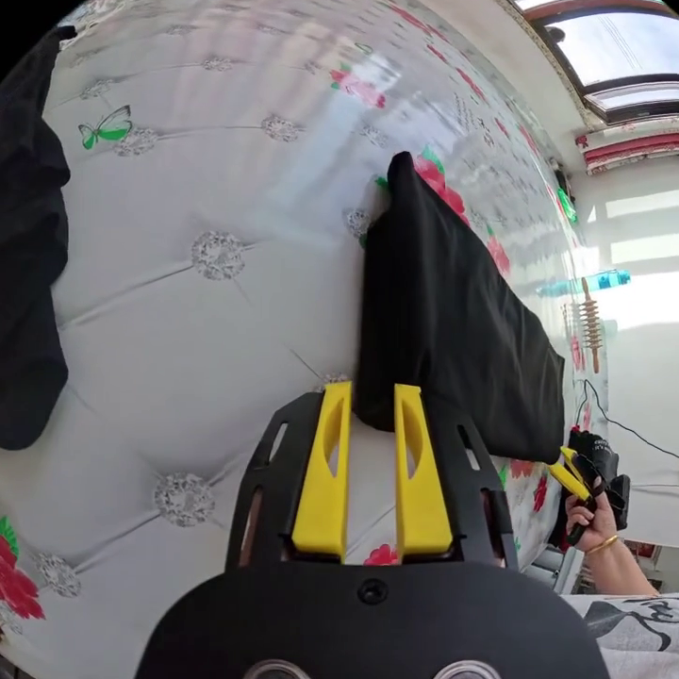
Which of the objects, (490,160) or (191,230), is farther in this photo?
(490,160)

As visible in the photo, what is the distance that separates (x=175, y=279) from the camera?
129 mm

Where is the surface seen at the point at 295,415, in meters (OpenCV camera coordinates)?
(-0.017, 0.029, 0.099)

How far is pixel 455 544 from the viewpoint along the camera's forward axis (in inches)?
1.95

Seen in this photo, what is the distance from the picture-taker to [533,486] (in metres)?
0.335

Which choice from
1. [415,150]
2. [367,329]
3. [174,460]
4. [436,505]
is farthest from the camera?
[415,150]

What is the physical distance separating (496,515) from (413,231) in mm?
189

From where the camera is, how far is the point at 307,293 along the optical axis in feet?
0.556

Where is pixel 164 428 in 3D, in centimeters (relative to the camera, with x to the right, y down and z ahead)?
(-9.0, 4.0, 11.4)

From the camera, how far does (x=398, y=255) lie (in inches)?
7.33

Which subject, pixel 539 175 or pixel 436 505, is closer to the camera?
pixel 436 505

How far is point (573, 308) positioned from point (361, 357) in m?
0.888

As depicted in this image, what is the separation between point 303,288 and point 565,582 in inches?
57.07

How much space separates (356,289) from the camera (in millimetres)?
189

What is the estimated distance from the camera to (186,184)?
0.452 feet

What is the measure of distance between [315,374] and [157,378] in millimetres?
90

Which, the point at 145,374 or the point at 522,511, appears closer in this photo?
the point at 145,374

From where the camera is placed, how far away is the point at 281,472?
7.5 cm

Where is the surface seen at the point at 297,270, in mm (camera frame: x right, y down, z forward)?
(-27, -44, 168)

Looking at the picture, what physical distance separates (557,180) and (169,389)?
6.076 feet

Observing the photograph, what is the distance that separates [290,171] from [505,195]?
459mm

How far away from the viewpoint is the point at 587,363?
2.235ft

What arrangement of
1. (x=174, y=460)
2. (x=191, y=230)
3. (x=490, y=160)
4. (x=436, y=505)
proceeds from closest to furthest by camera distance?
(x=436, y=505)
(x=174, y=460)
(x=191, y=230)
(x=490, y=160)
